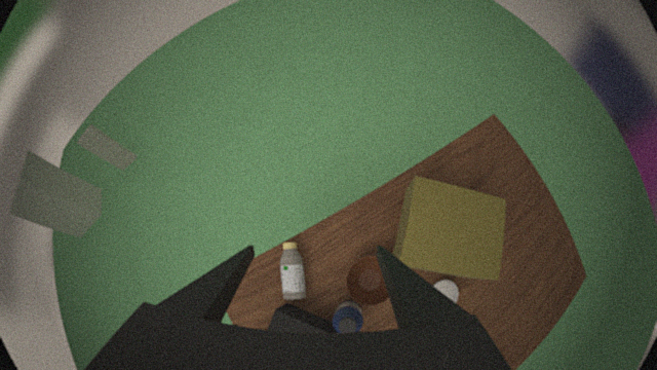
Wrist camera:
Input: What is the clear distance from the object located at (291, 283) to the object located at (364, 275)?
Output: 8.8 cm
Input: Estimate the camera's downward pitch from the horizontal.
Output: 69°
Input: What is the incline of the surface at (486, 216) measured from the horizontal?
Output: 0°
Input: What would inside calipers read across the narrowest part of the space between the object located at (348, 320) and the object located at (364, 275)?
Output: 0.7 cm
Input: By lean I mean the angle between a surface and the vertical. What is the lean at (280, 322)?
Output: 90°
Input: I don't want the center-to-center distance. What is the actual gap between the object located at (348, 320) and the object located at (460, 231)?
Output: 11.3 cm
